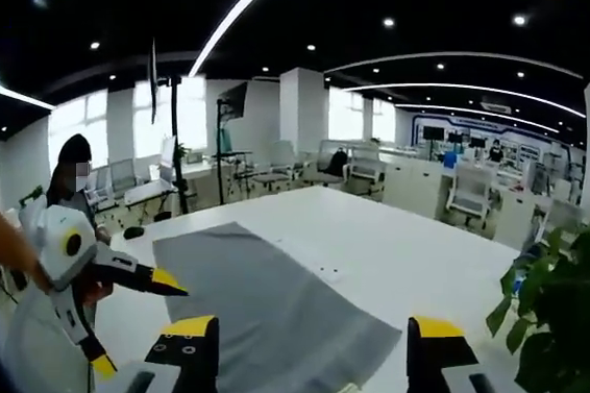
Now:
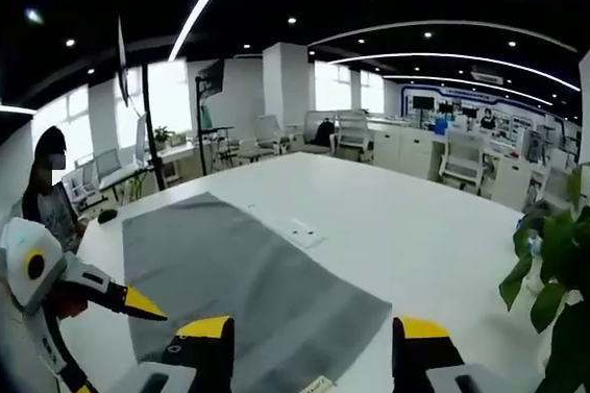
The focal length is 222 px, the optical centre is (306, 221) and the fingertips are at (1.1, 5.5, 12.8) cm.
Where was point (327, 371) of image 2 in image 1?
[354, 379]
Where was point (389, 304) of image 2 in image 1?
[399, 331]
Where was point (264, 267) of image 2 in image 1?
[300, 299]
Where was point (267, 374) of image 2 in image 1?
[310, 380]
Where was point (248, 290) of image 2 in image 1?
[287, 318]
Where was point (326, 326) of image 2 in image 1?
[352, 346]
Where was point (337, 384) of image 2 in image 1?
[362, 389]
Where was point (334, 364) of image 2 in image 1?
[359, 374]
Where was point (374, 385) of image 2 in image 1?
[390, 390]
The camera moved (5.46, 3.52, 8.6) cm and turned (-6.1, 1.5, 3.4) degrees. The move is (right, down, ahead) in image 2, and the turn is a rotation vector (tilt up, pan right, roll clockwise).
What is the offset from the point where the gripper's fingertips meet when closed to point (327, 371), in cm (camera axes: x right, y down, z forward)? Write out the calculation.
Same point in image 1: (354, 379)
Lens distortion: too large to triangulate
Estimated depth ≈ 20.8 cm
Right of the camera ≈ 2.4 cm
Down from the camera ≈ 17.0 cm
Offset = (right, down, depth) − fingertips = (2.4, 17.0, 20.8) − (1.1, 5.5, 12.8) = (1.3, 11.5, 8.0) cm
Would the fingertips close on that exact spot? no
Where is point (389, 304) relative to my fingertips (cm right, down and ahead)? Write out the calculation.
Same point in image 1: (399, 331)
Lens distortion: too large to triangulate
Estimated depth ≈ 29.0 cm
Right of the camera ≈ 11.9 cm
Down from the camera ≈ 12.0 cm
Offset = (right, down, depth) − fingertips = (11.9, 12.0, 29.0) − (1.1, 5.5, 12.8) = (10.8, 6.5, 16.2) cm
Would the fingertips close on that exact spot? no
